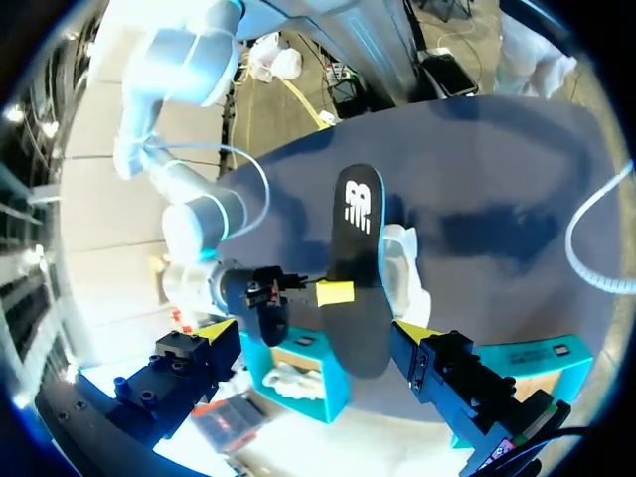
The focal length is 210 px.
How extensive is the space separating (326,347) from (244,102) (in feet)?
8.343

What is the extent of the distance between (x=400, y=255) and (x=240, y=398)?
3.590m

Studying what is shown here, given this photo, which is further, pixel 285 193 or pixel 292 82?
pixel 292 82

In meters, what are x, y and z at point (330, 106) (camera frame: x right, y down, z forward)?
(0.110, -1.054, 1.378)

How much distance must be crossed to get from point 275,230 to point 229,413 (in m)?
3.040

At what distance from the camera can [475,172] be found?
0.365 m

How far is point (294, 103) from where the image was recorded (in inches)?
61.61

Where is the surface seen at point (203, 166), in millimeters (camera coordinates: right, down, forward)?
(-1247, -849, 1974)

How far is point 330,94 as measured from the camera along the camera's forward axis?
0.974 meters

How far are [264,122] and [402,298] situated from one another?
201.1 centimetres

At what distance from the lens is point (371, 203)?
215mm

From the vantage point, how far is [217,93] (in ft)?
0.783

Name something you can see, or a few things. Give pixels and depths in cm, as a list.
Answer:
- insole (358,269): 22.0 cm

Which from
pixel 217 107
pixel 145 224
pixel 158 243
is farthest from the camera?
pixel 217 107

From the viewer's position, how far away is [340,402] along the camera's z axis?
0.556 metres

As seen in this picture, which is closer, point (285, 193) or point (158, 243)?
point (285, 193)

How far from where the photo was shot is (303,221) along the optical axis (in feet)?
2.143

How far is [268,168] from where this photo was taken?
72.0 centimetres
